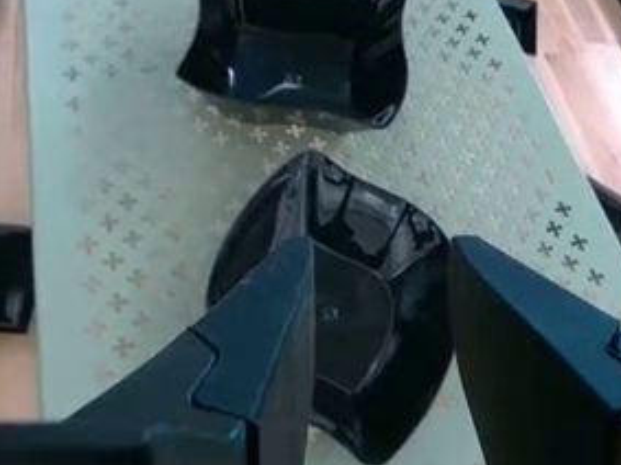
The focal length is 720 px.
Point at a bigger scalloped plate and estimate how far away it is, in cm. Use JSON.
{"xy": [295, 31], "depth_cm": 32.7}
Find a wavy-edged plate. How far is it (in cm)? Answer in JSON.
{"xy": [339, 301], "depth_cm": 24.4}
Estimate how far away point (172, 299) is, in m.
0.254
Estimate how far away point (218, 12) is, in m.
0.297
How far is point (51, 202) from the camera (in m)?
0.266
